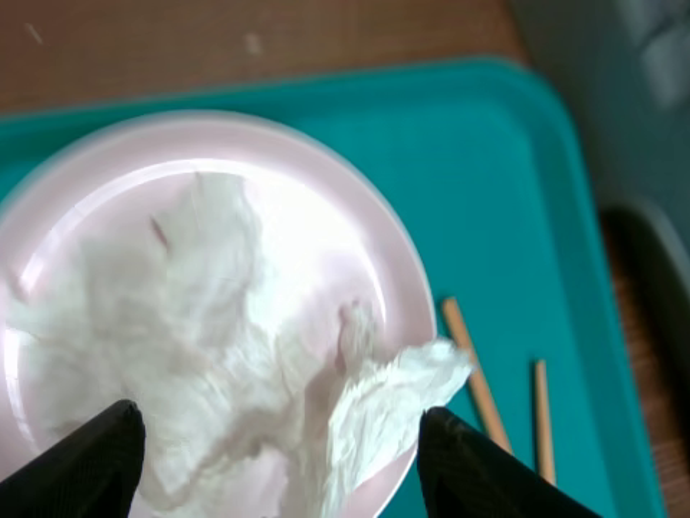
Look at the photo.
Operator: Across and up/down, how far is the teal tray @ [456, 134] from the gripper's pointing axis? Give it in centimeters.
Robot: Right by 8.8cm, up by 2.6cm
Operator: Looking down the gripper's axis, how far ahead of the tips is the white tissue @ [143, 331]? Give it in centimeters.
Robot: Approx. 8.7cm
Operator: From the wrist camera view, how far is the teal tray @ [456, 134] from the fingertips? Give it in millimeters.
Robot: Approx. 193mm
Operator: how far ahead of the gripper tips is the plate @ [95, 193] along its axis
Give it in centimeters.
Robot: Approx. 10.3cm
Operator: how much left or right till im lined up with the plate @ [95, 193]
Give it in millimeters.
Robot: Left by 72mm
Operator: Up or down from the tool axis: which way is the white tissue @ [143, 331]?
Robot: Down
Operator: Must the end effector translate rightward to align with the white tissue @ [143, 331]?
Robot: No
